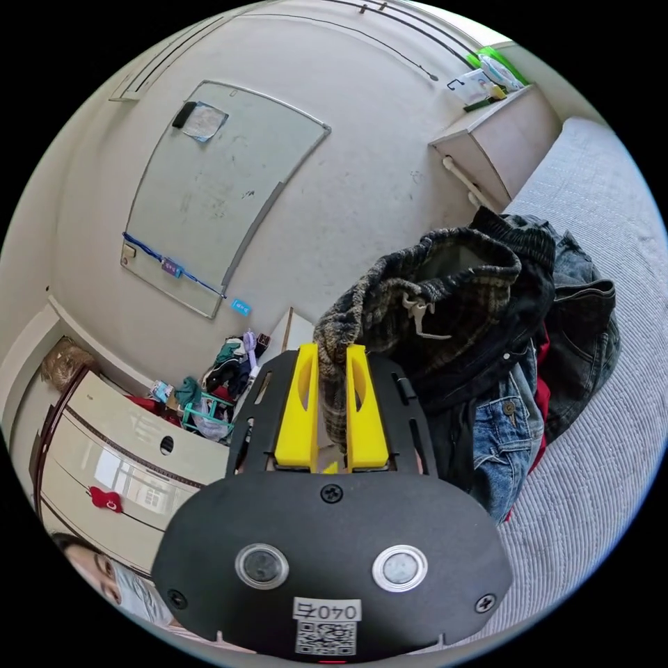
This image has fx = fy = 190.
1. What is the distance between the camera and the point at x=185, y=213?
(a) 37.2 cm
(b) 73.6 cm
b
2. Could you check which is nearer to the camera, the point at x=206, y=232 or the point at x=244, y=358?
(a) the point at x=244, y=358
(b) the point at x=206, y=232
b
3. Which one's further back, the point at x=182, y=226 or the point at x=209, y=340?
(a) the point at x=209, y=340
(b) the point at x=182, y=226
a
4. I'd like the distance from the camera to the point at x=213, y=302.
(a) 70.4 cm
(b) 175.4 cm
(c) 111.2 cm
c
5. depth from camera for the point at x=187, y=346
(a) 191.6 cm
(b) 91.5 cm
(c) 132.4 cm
c
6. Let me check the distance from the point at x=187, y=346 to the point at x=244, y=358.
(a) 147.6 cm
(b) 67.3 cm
b
